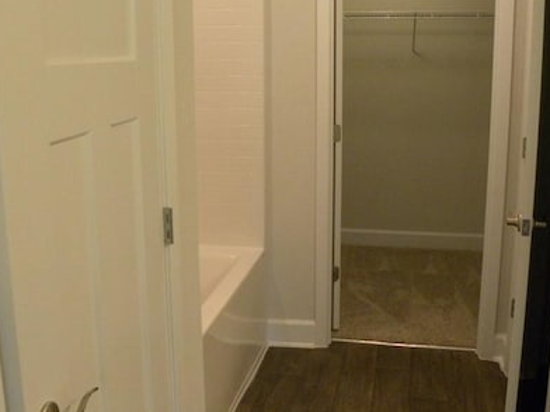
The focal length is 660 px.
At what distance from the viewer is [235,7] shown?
3.10 metres

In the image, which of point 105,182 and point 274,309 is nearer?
point 105,182

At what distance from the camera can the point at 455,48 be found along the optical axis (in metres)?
4.67

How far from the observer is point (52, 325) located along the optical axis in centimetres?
104

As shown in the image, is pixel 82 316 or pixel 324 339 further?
pixel 324 339

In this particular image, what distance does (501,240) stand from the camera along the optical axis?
124 inches

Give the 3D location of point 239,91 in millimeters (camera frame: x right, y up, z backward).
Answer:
(-174, 556, -3180)

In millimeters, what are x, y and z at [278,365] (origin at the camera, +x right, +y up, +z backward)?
(16, -778, -3263)

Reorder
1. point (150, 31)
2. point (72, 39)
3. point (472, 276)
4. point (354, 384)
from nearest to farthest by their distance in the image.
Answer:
point (72, 39), point (150, 31), point (354, 384), point (472, 276)

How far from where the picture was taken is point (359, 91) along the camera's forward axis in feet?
15.9

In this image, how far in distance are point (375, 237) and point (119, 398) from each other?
3876mm

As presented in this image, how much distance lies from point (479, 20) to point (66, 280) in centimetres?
416

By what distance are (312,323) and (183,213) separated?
1.87 meters

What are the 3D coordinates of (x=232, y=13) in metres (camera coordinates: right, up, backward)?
(-0.20, 0.92, -3.11)

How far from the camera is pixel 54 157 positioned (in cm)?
103

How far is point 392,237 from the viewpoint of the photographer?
16.6 feet

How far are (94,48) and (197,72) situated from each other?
2068 millimetres

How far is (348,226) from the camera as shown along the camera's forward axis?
5.12 metres

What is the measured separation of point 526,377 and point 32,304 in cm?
265

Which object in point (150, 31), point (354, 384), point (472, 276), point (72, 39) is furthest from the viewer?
point (472, 276)

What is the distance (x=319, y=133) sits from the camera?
10.5 ft

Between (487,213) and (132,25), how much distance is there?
2.27 metres

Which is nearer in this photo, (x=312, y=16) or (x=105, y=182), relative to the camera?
(x=105, y=182)
